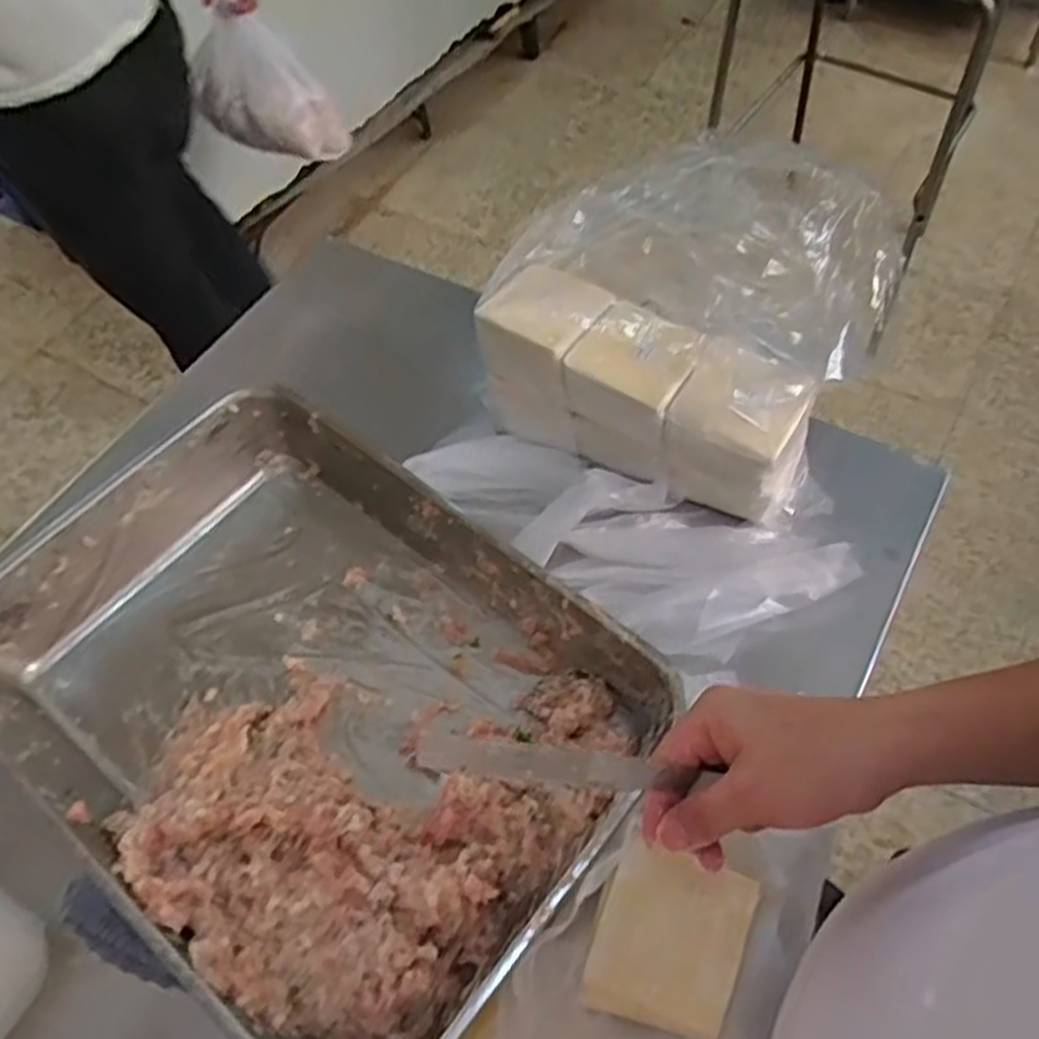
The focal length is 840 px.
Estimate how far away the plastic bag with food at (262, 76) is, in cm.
142.8
